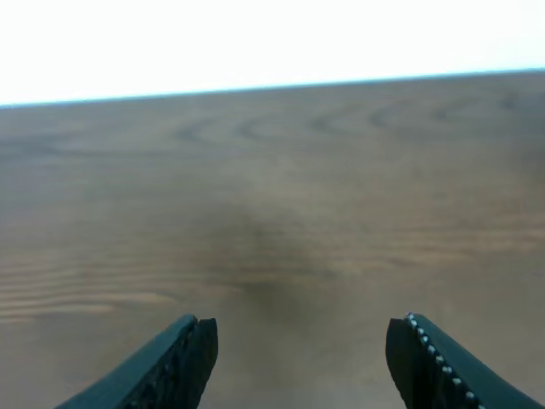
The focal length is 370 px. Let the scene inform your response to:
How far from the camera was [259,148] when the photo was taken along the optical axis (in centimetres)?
53.1

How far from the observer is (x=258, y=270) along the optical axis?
0.419 m

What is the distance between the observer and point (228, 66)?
58.1 cm

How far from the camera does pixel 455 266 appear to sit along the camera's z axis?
41.5cm

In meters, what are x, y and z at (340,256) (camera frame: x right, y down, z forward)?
(0.080, 0.060, 0.427)

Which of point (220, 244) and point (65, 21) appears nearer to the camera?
point (220, 244)

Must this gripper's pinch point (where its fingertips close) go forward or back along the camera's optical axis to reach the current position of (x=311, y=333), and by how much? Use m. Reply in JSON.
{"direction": "forward", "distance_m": 0.280}

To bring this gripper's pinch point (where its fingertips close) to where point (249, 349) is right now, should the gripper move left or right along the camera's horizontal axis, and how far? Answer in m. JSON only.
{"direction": "left", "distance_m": 0.030}

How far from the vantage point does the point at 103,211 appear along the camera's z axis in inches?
18.56

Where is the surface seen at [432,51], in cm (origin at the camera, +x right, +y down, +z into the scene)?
(26.8, -25.7, 59.6)

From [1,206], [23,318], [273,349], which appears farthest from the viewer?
[1,206]

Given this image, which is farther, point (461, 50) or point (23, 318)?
point (461, 50)

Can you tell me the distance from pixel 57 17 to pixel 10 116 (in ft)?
0.560

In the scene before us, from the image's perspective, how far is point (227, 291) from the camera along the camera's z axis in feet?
1.330

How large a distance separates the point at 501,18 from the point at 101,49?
61.6cm

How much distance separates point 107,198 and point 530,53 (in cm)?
73.4

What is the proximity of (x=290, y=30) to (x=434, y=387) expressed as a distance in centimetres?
55.6

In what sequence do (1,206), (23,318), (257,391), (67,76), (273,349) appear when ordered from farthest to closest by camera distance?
(67,76), (1,206), (23,318), (273,349), (257,391)

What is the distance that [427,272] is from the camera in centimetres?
41.1

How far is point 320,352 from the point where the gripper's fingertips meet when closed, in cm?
29.5

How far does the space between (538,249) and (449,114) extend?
0.254m

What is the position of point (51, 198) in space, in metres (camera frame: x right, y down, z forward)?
(-0.276, -0.008, 0.486)

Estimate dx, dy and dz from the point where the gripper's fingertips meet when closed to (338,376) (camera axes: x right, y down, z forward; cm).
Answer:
(5.7, 13.2, 25.5)

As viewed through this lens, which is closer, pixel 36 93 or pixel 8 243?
pixel 8 243

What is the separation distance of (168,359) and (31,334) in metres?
0.389

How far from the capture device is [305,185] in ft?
1.608

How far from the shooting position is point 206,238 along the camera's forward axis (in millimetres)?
445
